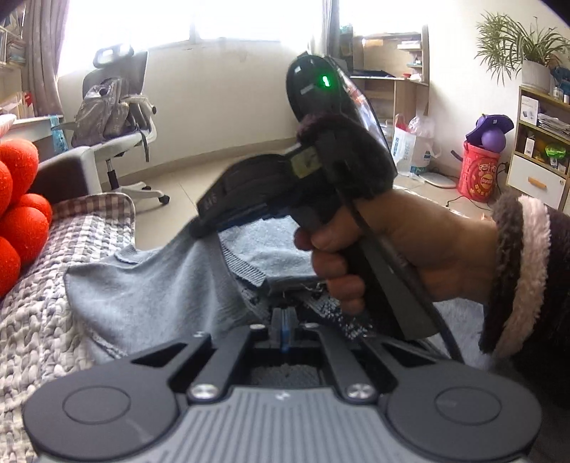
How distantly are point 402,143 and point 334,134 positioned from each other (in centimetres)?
180.4

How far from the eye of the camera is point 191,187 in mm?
1618

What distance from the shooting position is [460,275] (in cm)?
13.5

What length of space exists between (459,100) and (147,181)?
234.5 centimetres

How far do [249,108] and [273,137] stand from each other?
35.4cm

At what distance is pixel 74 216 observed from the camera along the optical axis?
1.561 feet

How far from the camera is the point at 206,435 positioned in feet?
0.14

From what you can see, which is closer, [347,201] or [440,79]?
[347,201]

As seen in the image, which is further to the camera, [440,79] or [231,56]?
[231,56]

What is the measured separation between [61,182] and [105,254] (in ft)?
0.87

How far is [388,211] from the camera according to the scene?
135 mm

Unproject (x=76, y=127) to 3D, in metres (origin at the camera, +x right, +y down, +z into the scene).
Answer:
(-1.077, -0.647, 0.967)

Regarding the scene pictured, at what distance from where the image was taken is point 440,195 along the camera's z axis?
4.696ft

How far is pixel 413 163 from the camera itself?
1.61m

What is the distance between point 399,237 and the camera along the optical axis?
0.14 m

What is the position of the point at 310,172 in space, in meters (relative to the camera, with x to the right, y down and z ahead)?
(0.014, -0.042, 0.136)

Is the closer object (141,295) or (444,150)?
(141,295)
